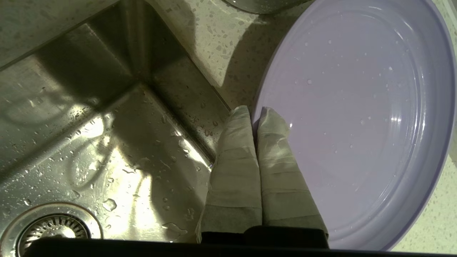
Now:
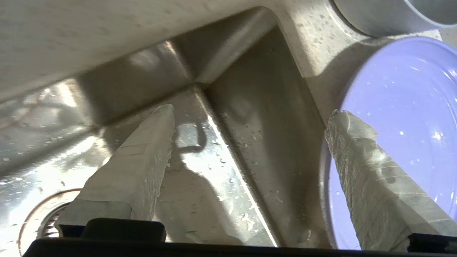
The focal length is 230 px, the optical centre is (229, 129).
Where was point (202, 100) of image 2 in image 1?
[151, 97]
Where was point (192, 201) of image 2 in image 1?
[163, 196]
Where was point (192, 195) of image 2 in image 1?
[162, 190]
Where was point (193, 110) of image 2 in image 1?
[145, 109]
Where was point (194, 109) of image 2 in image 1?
[145, 107]
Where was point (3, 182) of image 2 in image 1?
out of view
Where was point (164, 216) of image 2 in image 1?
hidden
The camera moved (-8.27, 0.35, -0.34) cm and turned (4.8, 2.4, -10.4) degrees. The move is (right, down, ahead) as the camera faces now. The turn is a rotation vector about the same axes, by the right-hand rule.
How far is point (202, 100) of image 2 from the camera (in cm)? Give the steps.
In image 1: (151, 97)
Lens distortion: small
With the camera's turn undone = (151, 97) rotated by (-4.8, -2.4, 10.4) degrees = (146, 102)
Parallax in x = 146 - 202 = -56 px
Pixels from centre = 146 - 229 = -83 px
Depth = (focal length × move right - pixels from centre × move ahead) / parallax = (230 × (-8.27) - (-83) × (-0.34)) / (-56) = (-1902.1 - 28.22) / (-56) = -1930.32 / (-56) = 34.5 cm
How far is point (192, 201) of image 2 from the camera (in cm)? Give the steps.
In image 1: (163, 196)
Lens distortion: small
With the camera's turn undone = (163, 196) rotated by (-4.8, -2.4, 10.4) degrees = (137, 204)
Parallax in x = 137 - 192 = -55 px
Pixels from centre = 137 - 229 = -92 px
Depth = (focal length × move right - pixels from centre × move ahead) / parallax = (230 × (-8.27) - (-92) × (-0.34)) / (-55) = (-1902.1 - 31.28) / (-55) = -1933.38 / (-55) = 35.2 cm
